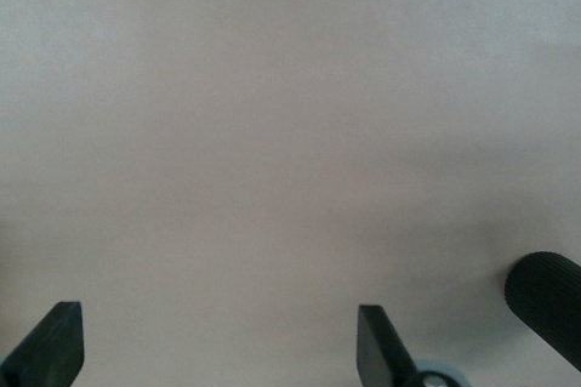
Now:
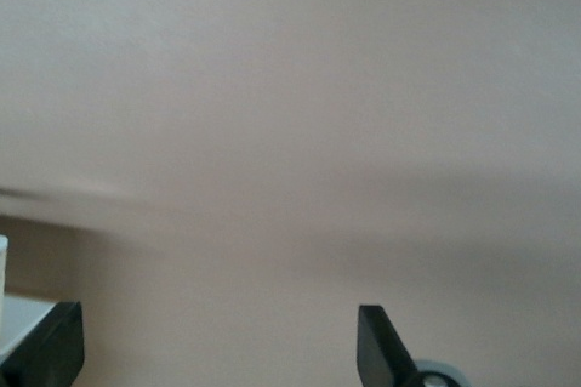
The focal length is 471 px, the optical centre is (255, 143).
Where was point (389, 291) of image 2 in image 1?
[219, 220]
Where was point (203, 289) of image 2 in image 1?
[58, 249]
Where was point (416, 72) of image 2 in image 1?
[202, 26]
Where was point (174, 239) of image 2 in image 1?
[22, 209]
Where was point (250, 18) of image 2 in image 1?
[50, 0]
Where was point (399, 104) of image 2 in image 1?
[194, 57]
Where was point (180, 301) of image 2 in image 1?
[39, 264]
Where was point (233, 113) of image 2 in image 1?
[52, 87]
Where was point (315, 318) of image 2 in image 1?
[162, 256]
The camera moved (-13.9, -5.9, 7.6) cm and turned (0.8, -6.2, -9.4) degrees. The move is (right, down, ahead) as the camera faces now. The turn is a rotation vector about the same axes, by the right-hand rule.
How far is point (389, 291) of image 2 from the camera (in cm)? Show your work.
In image 1: (219, 220)
Lens distortion: small
Corrected for the turn = (219, 220) rotated by (-0.8, 6.2, 9.4) degrees = (257, 224)
Disparity in x = 257 - 389 = -132 px
Pixels from centre = 257 - 255 = 2 px
Depth = (focal length × move right - pixels from centre × move ahead) / disparity = (471 × (-13.9) - 2 × 7.6) / (-132) = (-6546.9 - 15.2) / (-132) = -6562.1 / (-132) = 49.7 cm
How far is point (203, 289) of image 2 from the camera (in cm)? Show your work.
In image 1: (58, 249)
Lens distortion: small
Corrected for the turn = (58, 249) rotated by (-0.8, 6.2, 9.4) degrees = (100, 223)
Disparity in x = 100 - 203 = -103 px
Pixels from centre = 100 - 255 = -155 px
Depth = (focal length × move right - pixels from centre × move ahead) / disparity = (471 × (-13.9) - (-155) × 7.6) / (-103) = (-6546.9 - (-1178)) / (-103) = -5368.9 / (-103) = 52.1 cm
